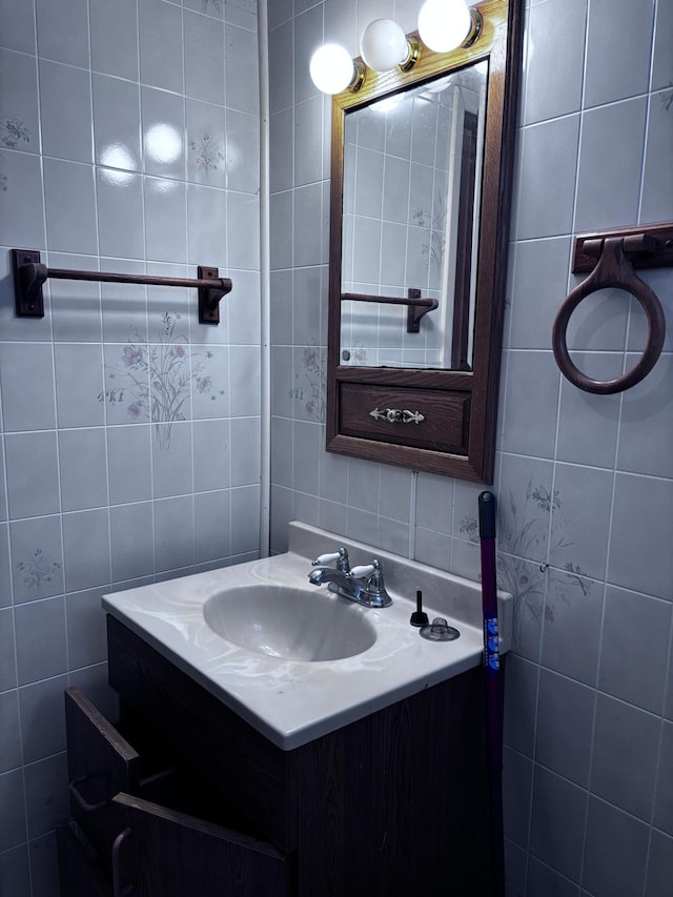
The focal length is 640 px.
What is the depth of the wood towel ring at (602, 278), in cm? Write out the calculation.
Edges: (610, 235), (610, 395)
Physical span: about 23.4 cm
Apparent span = 395 - 235 = 160 px
Distance = focal length * physical span / apparent span = 640 * 23.4 / 160 = 93.6 cm
